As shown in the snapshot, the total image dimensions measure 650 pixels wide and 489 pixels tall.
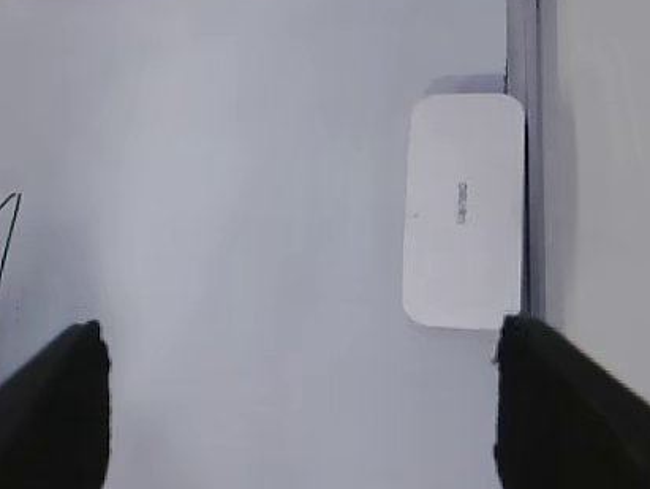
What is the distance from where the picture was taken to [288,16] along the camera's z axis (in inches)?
19.64

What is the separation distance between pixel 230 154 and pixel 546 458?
0.404 m

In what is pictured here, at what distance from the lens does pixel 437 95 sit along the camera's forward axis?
0.435 meters

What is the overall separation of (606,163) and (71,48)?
14.07 inches

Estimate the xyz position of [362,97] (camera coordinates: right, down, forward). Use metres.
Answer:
(0.023, -0.091, 0.476)

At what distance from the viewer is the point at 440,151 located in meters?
0.424

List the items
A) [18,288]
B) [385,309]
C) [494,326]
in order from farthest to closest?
[18,288]
[385,309]
[494,326]

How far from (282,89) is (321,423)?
206mm

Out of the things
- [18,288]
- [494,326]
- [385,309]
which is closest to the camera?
[494,326]

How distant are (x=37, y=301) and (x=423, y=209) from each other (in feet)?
0.831

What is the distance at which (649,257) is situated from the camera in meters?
0.430

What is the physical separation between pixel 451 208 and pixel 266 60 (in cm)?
16.5

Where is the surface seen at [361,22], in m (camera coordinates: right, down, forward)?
(0.023, -0.140, 0.487)

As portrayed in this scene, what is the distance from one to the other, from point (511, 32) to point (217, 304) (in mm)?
240

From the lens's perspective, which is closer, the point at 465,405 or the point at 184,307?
the point at 465,405

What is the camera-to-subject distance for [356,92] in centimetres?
47.7

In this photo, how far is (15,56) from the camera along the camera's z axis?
1.769 ft

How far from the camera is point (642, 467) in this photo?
0.263 feet

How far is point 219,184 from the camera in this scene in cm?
48.4

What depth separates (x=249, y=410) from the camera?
0.450m

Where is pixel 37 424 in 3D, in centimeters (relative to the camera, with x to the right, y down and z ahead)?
(-3.4, 2.1, 9.3)

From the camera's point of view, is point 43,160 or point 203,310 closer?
point 203,310

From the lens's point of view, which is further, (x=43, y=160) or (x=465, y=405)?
(x=43, y=160)
